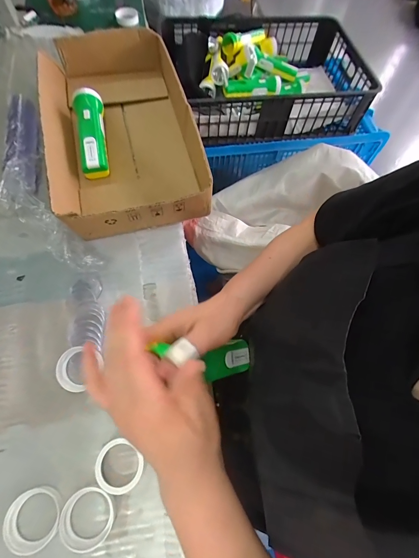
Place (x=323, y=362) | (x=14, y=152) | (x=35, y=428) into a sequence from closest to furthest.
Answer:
(x=323, y=362) → (x=35, y=428) → (x=14, y=152)

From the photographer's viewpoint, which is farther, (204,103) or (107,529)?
(204,103)

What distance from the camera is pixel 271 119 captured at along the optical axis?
2.616 ft

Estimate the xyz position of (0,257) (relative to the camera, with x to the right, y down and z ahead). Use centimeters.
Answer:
(-31.4, -3.2, 41.7)

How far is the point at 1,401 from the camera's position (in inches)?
13.24

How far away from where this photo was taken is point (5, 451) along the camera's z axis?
317mm

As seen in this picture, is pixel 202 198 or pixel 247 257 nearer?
pixel 202 198

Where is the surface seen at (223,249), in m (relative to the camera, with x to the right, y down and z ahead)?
(0.036, -0.074, 0.691)

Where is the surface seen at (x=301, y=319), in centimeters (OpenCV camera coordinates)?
(8.1, 3.6, 24.7)

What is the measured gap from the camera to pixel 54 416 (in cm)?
33.5

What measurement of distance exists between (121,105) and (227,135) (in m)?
0.348

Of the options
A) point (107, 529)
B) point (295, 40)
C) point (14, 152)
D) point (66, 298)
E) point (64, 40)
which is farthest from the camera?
point (295, 40)

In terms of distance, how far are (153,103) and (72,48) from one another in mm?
177

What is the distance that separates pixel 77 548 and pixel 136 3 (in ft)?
3.932

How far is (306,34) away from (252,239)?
2.405 ft

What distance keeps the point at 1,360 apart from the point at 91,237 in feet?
0.657

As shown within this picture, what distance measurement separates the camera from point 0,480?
306 millimetres

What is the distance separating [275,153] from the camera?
0.861 m

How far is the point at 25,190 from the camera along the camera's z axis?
42.8 centimetres

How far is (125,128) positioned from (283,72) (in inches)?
24.87

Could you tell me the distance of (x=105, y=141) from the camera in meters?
0.489

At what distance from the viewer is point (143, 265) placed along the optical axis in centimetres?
41.8

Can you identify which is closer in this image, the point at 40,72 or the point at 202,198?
the point at 202,198
